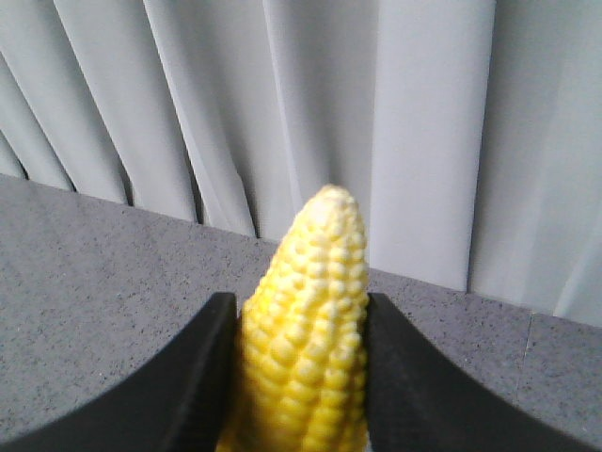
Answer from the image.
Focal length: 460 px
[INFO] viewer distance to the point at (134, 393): 7 centimetres
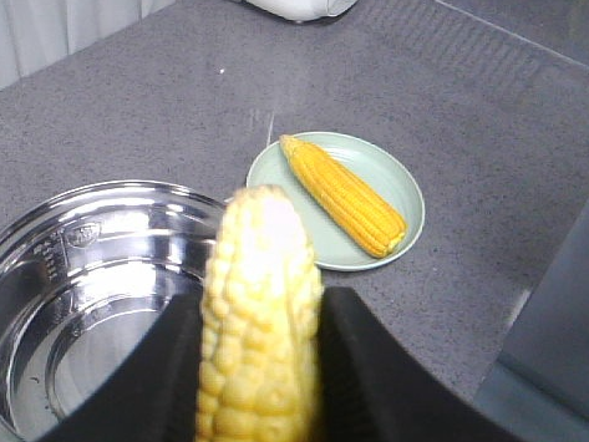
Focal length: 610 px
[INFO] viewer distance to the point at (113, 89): 79 centimetres
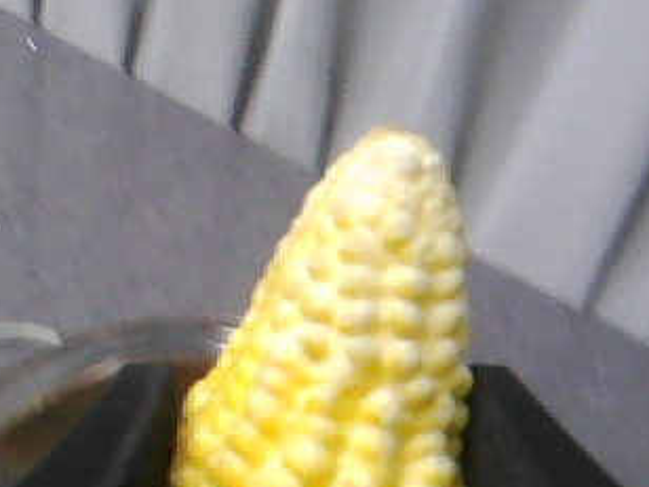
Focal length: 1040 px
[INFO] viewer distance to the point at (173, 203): 81 centimetres
